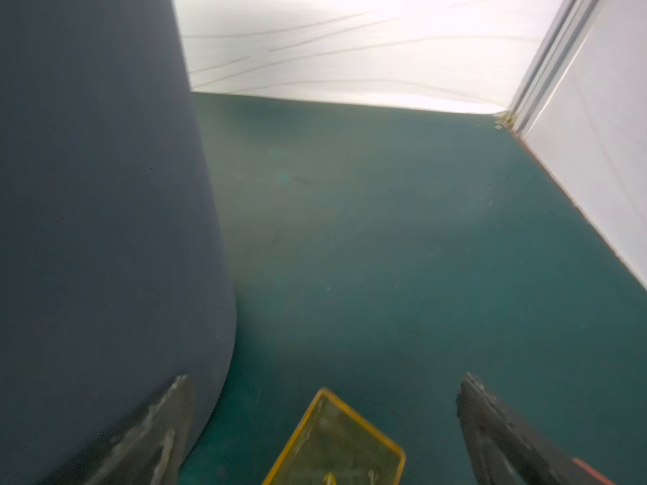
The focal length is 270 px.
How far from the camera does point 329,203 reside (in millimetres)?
256

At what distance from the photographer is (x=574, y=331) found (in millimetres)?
191

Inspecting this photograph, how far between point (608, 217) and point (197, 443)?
0.416 metres

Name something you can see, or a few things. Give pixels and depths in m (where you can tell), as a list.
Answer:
- yellow tray (333, 441): 0.131 m
- bin (70, 210)

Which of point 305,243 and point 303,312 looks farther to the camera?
point 305,243

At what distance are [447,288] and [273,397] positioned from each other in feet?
0.460

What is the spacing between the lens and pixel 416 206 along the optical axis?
0.264 metres

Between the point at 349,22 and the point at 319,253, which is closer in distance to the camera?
the point at 319,253

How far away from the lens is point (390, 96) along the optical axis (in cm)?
40.9

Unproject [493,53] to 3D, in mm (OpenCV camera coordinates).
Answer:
(234, -243, 372)

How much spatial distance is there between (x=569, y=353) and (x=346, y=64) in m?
0.385

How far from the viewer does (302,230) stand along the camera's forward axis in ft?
0.760

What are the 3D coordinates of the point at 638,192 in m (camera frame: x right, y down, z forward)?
(0.314, -0.046, 0.272)

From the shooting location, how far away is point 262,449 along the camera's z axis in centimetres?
13.7

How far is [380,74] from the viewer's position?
38.9 cm

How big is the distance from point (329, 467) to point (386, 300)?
100mm

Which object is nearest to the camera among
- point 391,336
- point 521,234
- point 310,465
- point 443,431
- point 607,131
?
point 310,465

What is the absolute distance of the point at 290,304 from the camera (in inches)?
7.40
